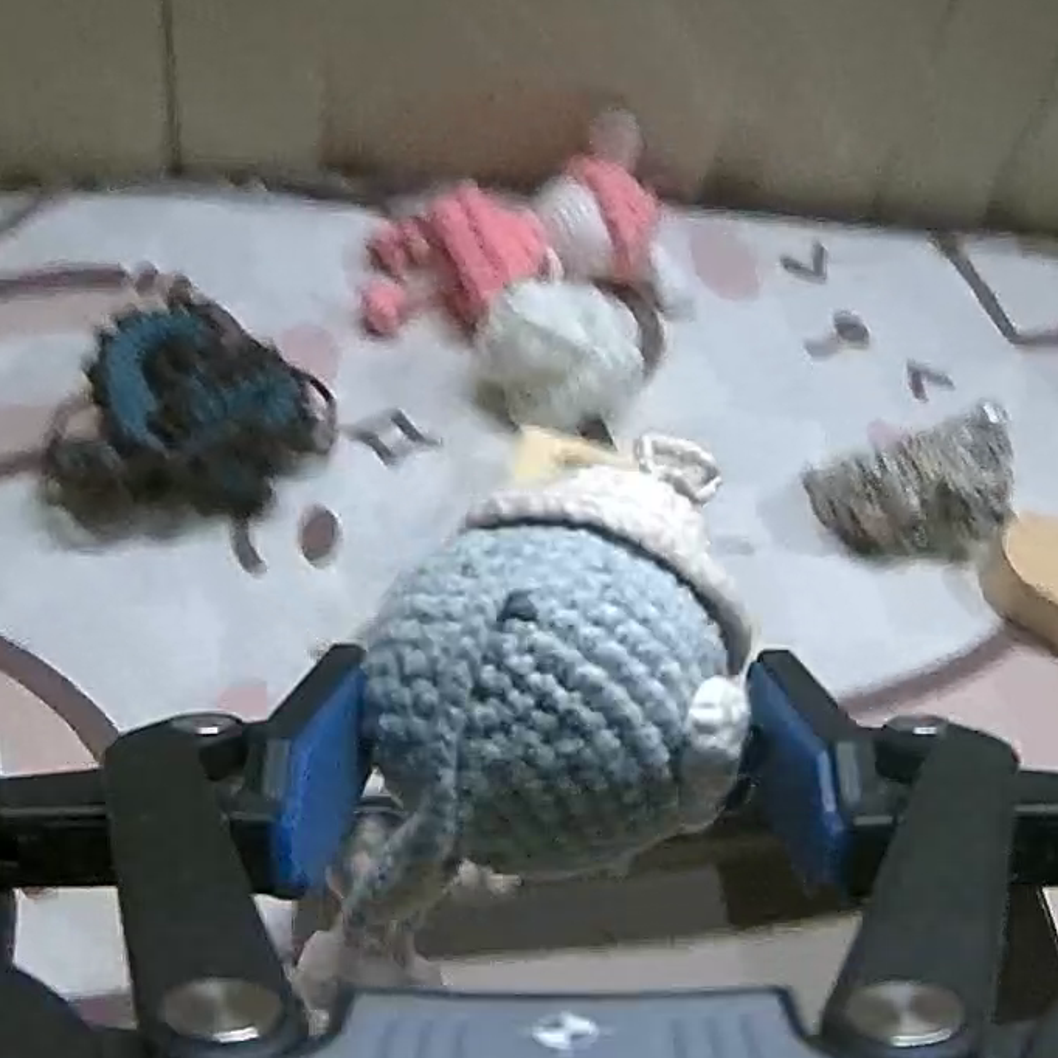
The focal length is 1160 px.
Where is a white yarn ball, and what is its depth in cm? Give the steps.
Position in the image: (560, 346)
Endpoints: (477, 356), (643, 356)
Apparent size = 643 - 477 = 166 px
Physical size ≈ 6.4 cm
Depth = focal length * physical size / apparent size = 1160 * 6.4 / 166 = 44.7 cm
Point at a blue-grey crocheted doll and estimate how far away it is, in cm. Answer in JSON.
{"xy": [560, 663], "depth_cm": 12.5}
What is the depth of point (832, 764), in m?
0.110
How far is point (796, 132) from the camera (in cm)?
53.9
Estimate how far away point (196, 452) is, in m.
0.377
